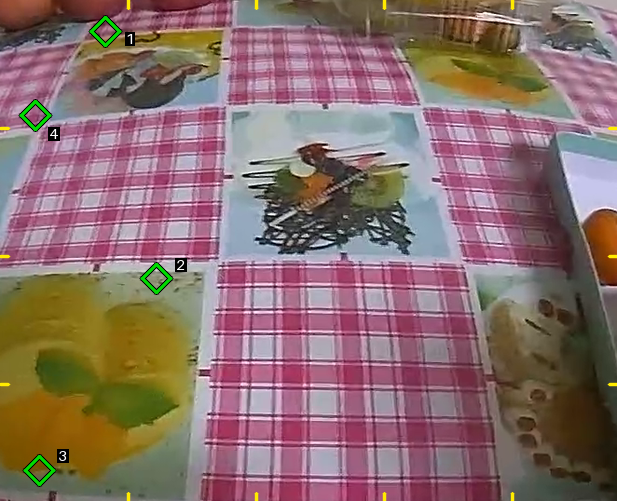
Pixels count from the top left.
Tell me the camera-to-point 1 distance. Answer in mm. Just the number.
449
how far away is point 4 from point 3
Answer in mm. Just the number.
256
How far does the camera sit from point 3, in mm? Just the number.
204
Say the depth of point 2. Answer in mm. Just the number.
272
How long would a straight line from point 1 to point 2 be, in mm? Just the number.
288
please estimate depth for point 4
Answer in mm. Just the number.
360
